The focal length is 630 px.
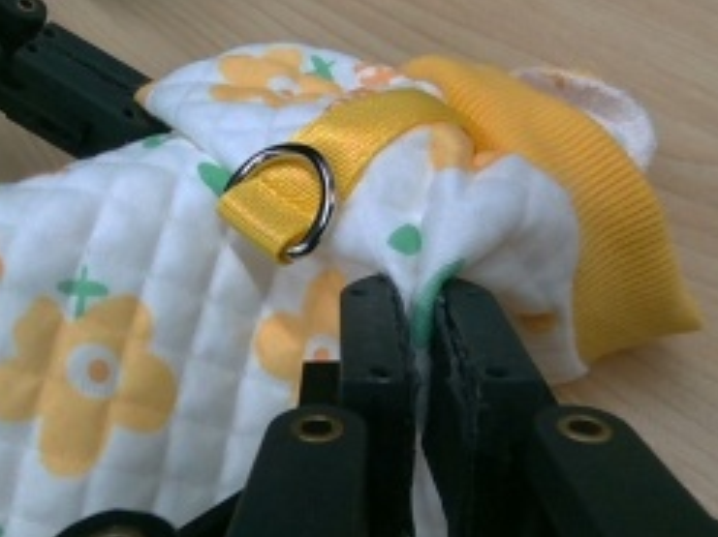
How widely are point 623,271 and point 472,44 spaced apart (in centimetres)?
14.3

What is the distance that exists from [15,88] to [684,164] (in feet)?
0.596

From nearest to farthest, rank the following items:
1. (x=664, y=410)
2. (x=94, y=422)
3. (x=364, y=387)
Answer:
(x=364, y=387) < (x=94, y=422) < (x=664, y=410)

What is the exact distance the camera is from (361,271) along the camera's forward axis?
9.7 centimetres

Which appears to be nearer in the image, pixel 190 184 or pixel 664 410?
pixel 190 184

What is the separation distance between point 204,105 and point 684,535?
0.103 m

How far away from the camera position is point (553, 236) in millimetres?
100

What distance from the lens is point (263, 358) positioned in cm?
10.0

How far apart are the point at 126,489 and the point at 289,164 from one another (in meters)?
0.055

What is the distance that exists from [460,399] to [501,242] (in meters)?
0.028

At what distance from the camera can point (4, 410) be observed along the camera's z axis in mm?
89

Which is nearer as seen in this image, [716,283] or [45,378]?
[45,378]

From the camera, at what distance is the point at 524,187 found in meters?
0.097

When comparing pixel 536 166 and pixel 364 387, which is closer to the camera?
pixel 364 387

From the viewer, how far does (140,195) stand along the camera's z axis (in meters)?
0.100

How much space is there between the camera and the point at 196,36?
0.272 metres

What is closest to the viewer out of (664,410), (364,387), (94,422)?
(364,387)

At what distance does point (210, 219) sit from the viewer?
10.0 centimetres

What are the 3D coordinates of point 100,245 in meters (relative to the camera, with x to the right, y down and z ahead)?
(-0.038, -0.003, 0.094)

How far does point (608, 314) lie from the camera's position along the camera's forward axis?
0.379 feet

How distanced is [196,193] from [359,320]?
1.46 inches

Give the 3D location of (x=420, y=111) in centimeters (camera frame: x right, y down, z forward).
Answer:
(1.0, -2.5, 10.3)

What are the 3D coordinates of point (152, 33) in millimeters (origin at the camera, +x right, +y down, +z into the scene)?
(-91, -104, 282)
